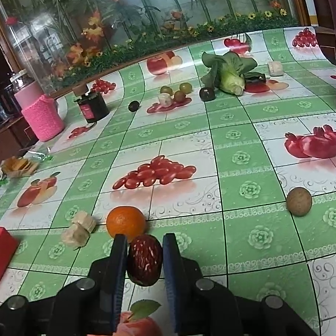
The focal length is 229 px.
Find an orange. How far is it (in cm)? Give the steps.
Location: (126, 222)
Edges: (109, 234), (141, 212)
Apparent size = sqrt((141 - 109)^2 + (234 - 212)^2) = 39 px
Physical size: about 3.3 cm
Depth = focal length * physical size / apparent size = 229 * 3.3 / 39 = 19.4 cm
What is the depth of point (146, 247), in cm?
11.6
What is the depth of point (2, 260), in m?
0.22
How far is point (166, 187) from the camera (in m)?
0.23
